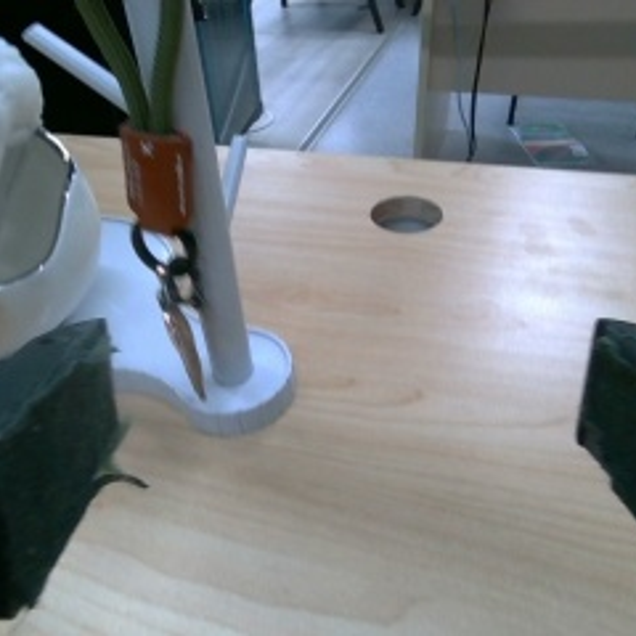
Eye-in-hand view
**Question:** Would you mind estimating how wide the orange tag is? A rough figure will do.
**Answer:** 2 cm

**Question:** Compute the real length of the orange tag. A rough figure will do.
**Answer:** 3 cm

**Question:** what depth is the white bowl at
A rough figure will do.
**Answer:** 26 cm

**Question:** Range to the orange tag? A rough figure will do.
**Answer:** 18 cm

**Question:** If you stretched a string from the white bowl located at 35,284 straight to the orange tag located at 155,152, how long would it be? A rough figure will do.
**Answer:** 11 cm

